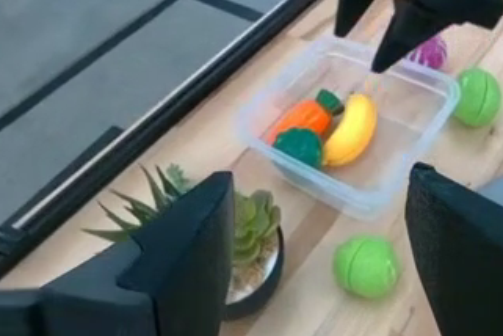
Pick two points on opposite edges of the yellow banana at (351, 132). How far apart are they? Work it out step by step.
Actual size ≈ 7.9 cm
Edge pixels: (335, 165), (369, 99)
Apparent size = √((369 - 335)² + (165 - 99)²) = 74 px
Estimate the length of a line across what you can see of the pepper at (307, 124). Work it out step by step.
Actual size ≈ 4.1 cm
Edge pixels: (291, 108), (319, 136)
Apparent size = √((319 - 291)² + (136 - 108)²) = 40 px
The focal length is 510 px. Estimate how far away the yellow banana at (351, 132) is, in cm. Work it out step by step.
Depth = focal length × actual size / apparent size = 510 × 7.9 / 74 = 54.4 cm
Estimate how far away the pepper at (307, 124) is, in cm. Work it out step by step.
Depth = focal length × actual size / apparent size = 510 × 4.1 / 40 = 52.3 cm
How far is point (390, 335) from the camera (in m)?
0.394
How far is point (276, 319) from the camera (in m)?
0.416
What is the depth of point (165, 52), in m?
2.091
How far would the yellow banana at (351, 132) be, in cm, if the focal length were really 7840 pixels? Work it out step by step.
Depth = focal length × actual size / apparent size = 7840 × 7.9 / 74 = 837.0 cm
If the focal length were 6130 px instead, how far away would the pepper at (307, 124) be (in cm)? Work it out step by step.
Depth = focal length × actual size / apparent size = 6130 × 4.1 / 40 = 628.3 cm
